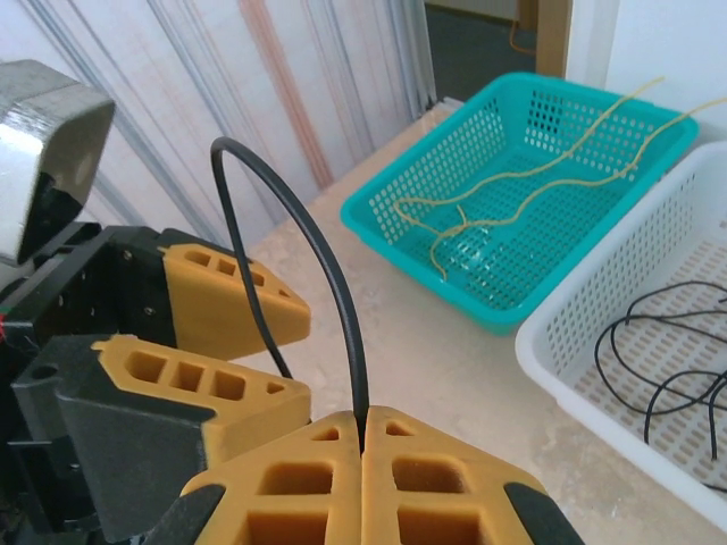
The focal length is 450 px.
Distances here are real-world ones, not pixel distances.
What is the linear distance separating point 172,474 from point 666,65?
69.9cm

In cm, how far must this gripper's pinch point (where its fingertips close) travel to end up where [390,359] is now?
44.0

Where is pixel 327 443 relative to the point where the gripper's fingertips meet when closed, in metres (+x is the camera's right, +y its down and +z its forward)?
(-0.006, -0.004, -0.018)

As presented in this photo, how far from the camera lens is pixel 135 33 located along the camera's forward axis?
526 mm

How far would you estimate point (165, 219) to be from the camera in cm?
66.6

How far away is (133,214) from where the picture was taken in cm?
63.1

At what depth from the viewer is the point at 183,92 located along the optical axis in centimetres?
59.2

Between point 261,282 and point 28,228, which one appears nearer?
point 28,228

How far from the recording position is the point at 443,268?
581 millimetres

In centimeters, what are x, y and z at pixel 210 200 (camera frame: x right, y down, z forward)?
(-23.4, -10.8, 69.7)

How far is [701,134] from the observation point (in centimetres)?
57.4

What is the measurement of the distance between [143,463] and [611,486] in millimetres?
417

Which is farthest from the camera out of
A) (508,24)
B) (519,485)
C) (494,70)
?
(508,24)

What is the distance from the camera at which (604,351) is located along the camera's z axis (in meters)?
0.459

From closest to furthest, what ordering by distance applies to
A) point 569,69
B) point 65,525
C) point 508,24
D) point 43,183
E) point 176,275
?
1. point 43,183
2. point 65,525
3. point 176,275
4. point 569,69
5. point 508,24

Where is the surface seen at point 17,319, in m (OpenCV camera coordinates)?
(-0.098, 0.014, 0.127)

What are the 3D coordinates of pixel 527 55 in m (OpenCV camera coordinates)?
(0.860, -1.108, 2.291)

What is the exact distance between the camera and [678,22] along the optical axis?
524 mm

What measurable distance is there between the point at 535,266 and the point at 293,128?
43.3 centimetres

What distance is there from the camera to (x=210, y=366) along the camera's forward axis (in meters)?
0.135

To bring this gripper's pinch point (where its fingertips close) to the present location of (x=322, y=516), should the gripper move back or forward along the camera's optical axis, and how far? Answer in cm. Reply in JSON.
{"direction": "back", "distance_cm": 3.5}

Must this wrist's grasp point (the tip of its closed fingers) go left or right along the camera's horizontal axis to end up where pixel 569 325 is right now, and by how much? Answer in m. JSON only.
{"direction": "right", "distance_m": 0.199}

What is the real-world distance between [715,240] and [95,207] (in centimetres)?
76.3

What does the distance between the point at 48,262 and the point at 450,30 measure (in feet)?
9.777

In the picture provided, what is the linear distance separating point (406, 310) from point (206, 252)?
1.305 feet

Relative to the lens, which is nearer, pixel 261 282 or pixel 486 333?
pixel 261 282

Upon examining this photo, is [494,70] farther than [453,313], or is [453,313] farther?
[494,70]
